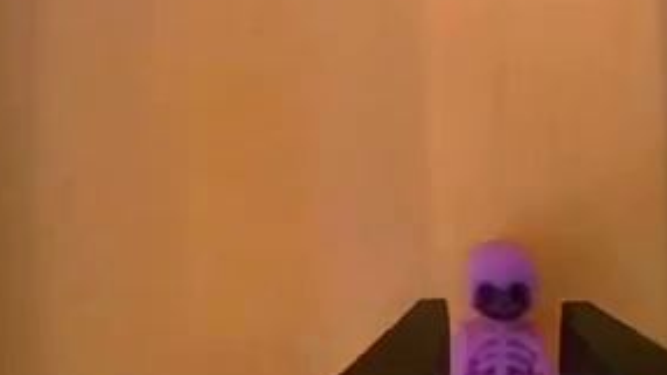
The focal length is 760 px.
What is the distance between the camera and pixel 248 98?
0.422 feet

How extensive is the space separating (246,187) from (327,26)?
0.100ft

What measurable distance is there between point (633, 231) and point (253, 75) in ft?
0.220

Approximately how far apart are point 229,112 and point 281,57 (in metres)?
0.013

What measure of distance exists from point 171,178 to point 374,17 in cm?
4.5

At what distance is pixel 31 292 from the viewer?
14.6cm

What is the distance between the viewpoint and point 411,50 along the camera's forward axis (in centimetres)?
12.0

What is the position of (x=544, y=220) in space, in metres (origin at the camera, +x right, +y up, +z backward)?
(0.034, -0.005, -0.119)

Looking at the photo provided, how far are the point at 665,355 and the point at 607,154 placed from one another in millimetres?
43

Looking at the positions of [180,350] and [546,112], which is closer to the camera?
[546,112]

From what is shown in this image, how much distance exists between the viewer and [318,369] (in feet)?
0.440

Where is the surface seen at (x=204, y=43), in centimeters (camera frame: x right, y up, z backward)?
(-2.1, 2.4, -12.9)

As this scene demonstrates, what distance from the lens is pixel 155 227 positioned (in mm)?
137

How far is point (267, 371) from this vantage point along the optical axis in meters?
0.137

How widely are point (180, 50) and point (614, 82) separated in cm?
7.1

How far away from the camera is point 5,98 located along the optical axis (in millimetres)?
140

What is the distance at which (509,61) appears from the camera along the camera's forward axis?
0.116m

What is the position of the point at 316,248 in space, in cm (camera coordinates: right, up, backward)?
(-0.3, -1.0, -13.0)

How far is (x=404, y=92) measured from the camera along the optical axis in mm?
122

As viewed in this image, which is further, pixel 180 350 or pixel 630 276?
pixel 180 350
